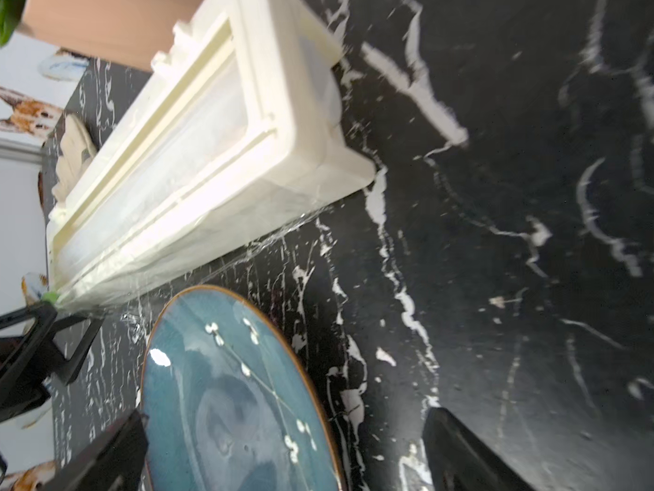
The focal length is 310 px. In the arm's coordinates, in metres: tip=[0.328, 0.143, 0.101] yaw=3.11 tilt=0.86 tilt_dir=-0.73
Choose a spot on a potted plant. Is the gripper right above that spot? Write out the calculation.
Potted plant: pixel (105, 10)
Going straight down, the gripper lands at: (405, 358)
Offset right in the picture ≈ -0.172 m
Offset up in the picture ≈ 0.207 m
Picture right, in the arm's axes = (cos(yaw), sin(yaw)) = (cos(3.11), sin(3.11)) = (-1.000, 0.032)
Picture up, in the arm's axes = (-sin(yaw), cos(yaw)) = (-0.032, -1.000)
Move = offset right * picture right + offset up * picture up = -0.172 * (-1.000, 0.032) + 0.207 * (-0.032, -1.000) = (0.165, -0.213) m
Goal = tip + move = (0.328, 0.143) + (0.165, -0.213) = (0.493, -0.070) m
Distance to move = sqrt(0.165^2 + (-0.213)^2) = 0.269 m
Lined up (within 0.02 m)? 0.269 >= 0.02, so no
